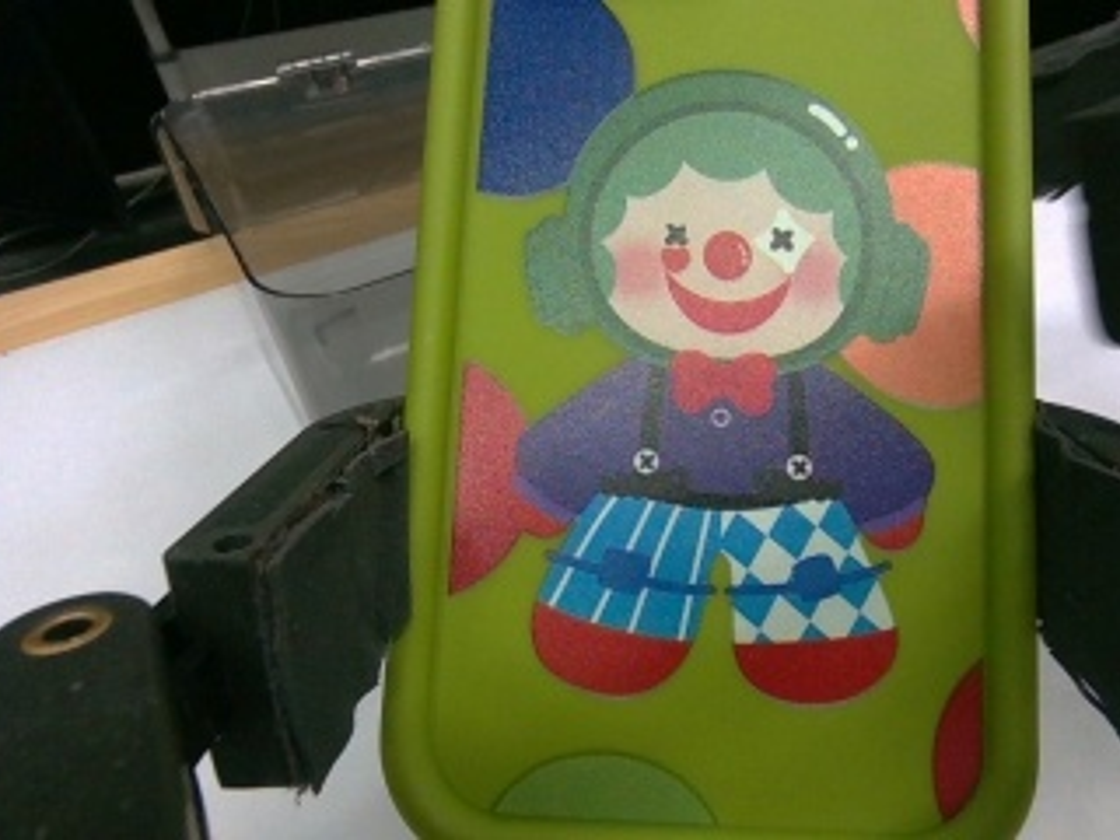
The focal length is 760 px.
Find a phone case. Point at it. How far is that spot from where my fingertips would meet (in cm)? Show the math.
Where the fingertips would meet: at (702, 471), depth ≈ 11.4 cm
Phone case: at (712, 656), depth ≈ 8.6 cm
Ahead = object depth − fingertip depth = 8.6 − 11.4 = -2.8 cm
Right of the fingertips ≈ -0.1 cm
Down from the fingertips ≈ 1.9 cm
Straight-line distance = √(ahead² + right² + down²) = √((-2.8)² + (-0.1)² + 1.9²) = 3.4 cm
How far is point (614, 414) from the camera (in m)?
0.09
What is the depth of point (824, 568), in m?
0.09
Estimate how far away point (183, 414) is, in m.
0.30
